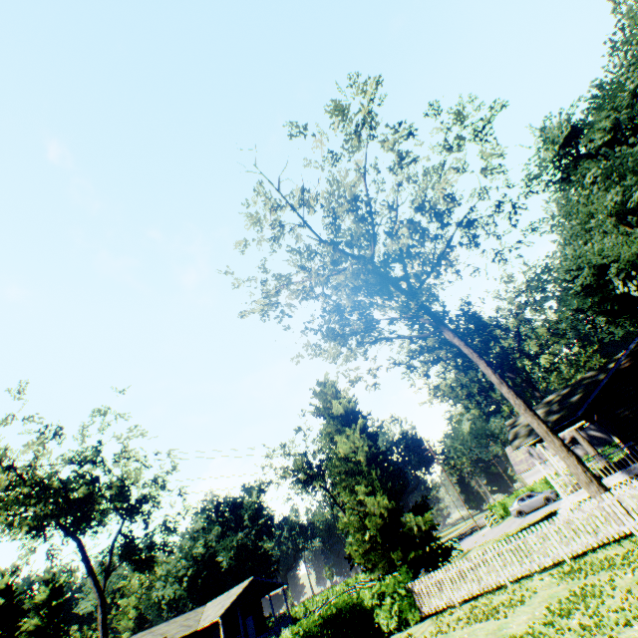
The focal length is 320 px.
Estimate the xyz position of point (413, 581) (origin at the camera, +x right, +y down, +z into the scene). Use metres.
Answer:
(4.45, 12.40, 15.06)

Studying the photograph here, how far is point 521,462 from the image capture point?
176ft

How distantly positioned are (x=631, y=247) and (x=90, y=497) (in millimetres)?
45994

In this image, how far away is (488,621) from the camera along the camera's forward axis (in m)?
10.5

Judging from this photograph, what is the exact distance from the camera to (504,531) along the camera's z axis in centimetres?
2873

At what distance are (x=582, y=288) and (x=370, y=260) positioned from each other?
73.7 ft

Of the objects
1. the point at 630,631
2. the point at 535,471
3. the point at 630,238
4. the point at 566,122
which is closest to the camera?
the point at 630,631

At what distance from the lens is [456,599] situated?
13891 millimetres

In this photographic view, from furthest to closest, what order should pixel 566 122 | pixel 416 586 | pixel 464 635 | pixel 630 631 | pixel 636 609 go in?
pixel 566 122 > pixel 416 586 > pixel 464 635 > pixel 636 609 > pixel 630 631

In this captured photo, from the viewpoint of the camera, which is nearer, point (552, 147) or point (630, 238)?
point (630, 238)

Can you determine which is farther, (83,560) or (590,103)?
(590,103)

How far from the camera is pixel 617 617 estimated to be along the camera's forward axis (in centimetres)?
694

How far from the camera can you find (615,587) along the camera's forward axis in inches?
329

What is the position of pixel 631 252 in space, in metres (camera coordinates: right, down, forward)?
(23.42, -4.97, 23.91)

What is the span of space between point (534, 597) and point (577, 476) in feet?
18.3

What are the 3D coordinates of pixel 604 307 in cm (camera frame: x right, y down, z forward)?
(2735, -110, 3055)

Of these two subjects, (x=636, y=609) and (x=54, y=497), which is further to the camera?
(x=54, y=497)

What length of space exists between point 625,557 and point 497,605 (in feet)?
14.4

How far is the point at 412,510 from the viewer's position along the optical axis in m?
23.2

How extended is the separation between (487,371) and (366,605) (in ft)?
43.4

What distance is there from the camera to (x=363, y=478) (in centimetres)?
2252

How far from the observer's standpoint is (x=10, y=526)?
21109 millimetres

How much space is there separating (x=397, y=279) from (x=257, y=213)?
373 inches
